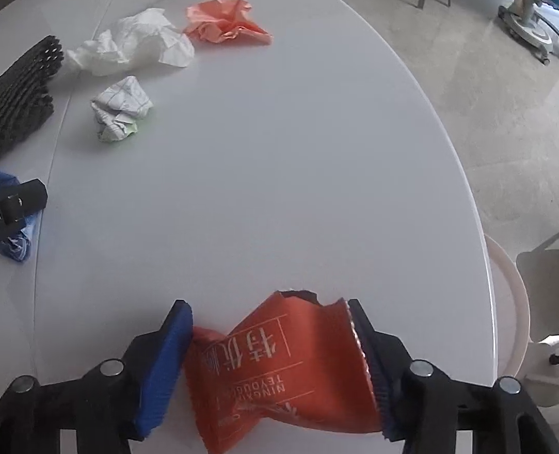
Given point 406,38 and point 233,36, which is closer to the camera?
point 233,36

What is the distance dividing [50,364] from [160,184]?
0.114m

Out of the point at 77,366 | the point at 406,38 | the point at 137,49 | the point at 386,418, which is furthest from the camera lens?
the point at 406,38

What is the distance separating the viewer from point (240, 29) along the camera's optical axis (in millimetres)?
185

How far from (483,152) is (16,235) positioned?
4.394 feet

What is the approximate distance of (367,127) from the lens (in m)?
0.161

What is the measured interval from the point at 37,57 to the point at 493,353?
36.6cm

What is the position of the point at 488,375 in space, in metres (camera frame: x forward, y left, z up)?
(0.110, -0.095, -0.067)

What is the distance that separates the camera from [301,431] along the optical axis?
4.28 inches

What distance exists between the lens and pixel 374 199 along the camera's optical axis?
0.145 meters

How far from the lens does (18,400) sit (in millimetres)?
51

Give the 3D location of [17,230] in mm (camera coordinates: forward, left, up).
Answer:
(130, 142, -2)

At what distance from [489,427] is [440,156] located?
135 millimetres

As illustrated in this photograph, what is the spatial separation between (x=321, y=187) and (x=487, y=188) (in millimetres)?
1115

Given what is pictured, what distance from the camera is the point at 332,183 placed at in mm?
149

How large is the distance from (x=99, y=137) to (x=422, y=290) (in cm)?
19.8

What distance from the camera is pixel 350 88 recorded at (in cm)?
17.3

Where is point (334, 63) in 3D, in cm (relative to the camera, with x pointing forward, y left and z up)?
(18.3, -3.6, 10.4)

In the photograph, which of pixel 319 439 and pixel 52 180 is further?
pixel 52 180

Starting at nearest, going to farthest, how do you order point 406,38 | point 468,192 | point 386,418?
point 386,418
point 468,192
point 406,38

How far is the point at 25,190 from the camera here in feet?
0.439

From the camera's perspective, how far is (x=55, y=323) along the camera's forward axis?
129 millimetres

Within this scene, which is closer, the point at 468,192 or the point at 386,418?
the point at 386,418
